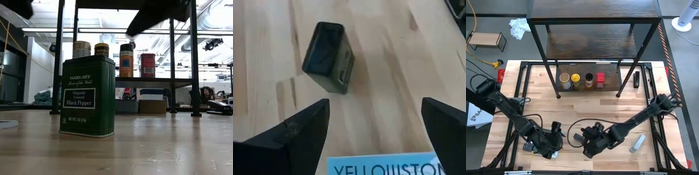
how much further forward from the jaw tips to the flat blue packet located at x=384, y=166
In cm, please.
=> The remaining forward travel before the fingers are even with the flat blue packet located at x=384, y=166 is 6.2 cm.
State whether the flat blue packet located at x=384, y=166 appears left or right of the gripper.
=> In this image, the flat blue packet located at x=384, y=166 sits on the gripper's right.
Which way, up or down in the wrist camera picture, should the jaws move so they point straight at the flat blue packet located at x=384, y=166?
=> Judging by the wrist camera, the tool tip reaches alignment with the flat blue packet located at x=384, y=166 by moving down.
